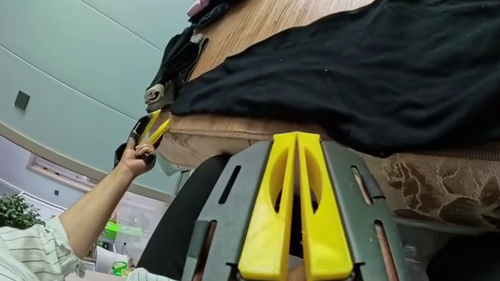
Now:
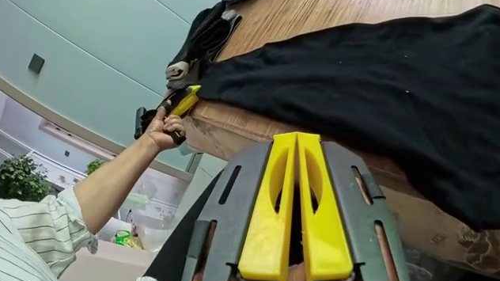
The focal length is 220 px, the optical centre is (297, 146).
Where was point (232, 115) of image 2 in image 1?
[202, 122]
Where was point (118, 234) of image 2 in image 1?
[115, 266]
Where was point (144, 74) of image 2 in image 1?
[124, 102]
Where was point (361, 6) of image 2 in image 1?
[300, 13]
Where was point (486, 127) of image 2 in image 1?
[386, 80]
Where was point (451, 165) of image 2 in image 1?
[355, 112]
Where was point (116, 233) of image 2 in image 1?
[113, 265]
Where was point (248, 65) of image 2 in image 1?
[214, 78]
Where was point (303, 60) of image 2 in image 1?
[254, 65]
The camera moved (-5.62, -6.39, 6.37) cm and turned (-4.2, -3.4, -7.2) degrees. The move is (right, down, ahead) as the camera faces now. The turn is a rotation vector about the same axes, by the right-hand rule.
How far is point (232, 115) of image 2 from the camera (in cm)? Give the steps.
Same point in image 1: (202, 122)
Lens distortion: too large to triangulate
Estimated depth ≈ 50.2 cm
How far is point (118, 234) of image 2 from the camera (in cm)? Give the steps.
Same point in image 1: (115, 266)
Lens distortion: too large to triangulate
Estimated depth ≈ 216.1 cm
